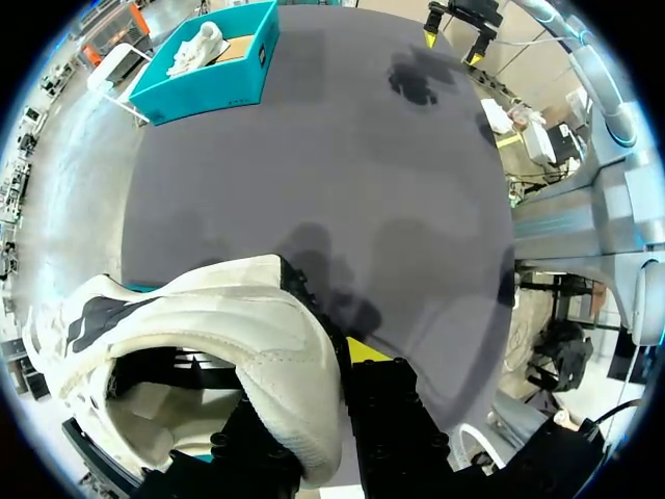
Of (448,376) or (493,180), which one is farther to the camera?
(493,180)

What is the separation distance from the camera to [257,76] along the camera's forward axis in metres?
0.332

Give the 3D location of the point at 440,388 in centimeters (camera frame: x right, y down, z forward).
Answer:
(25.3, 31.0, 39.5)

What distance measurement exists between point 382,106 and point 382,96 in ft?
0.125

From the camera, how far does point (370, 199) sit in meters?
0.398

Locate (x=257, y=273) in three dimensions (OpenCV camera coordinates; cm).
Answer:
(-4.1, 1.1, 11.7)

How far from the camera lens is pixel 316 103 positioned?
398mm

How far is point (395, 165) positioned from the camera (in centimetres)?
40.6

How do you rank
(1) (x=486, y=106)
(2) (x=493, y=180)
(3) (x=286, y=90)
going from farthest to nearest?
1. (1) (x=486, y=106)
2. (2) (x=493, y=180)
3. (3) (x=286, y=90)

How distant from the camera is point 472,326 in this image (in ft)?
1.337

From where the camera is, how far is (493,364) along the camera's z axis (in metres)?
0.411

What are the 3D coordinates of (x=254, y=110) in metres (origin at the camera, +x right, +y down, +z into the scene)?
(-0.168, -0.314, 0.384)

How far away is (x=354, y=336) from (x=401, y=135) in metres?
0.424

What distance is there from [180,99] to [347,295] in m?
0.548

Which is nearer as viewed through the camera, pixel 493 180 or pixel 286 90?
pixel 286 90

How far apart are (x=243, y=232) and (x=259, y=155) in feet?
0.506

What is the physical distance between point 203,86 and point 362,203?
1.347 feet

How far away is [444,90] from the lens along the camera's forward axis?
0.437 metres

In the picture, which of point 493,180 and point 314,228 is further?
point 493,180

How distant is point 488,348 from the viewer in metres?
0.410

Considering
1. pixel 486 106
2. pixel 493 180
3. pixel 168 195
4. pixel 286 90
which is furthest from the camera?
pixel 486 106

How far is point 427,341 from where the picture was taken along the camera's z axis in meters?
0.396

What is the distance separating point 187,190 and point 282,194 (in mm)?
205
